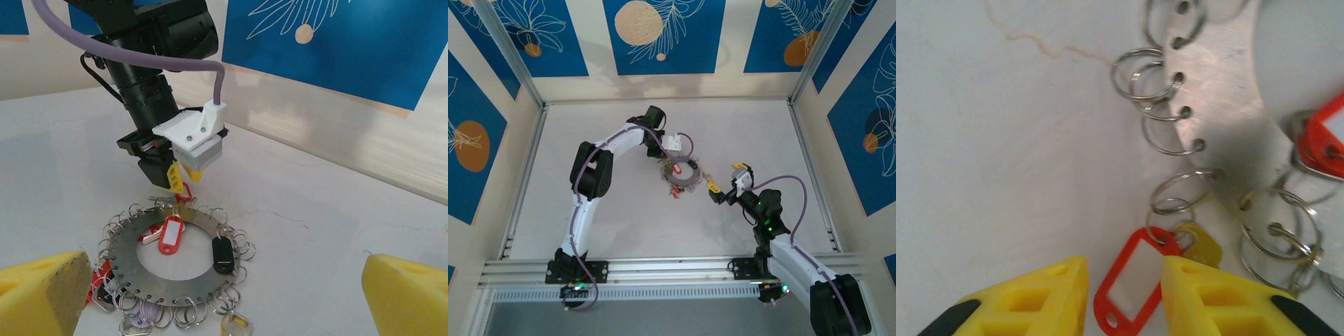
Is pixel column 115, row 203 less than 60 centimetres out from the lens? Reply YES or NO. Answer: YES
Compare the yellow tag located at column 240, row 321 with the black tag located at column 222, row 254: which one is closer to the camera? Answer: The yellow tag
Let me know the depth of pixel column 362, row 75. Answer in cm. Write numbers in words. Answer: Fifty centimetres
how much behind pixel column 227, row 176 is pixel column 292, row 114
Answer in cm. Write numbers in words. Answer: Fifteen centimetres
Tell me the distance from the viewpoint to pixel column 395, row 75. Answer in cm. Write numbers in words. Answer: Forty-seven centimetres
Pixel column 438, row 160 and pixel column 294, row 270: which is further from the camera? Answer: Pixel column 438, row 160
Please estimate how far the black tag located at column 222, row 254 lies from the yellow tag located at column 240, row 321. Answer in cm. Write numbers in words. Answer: Seven centimetres
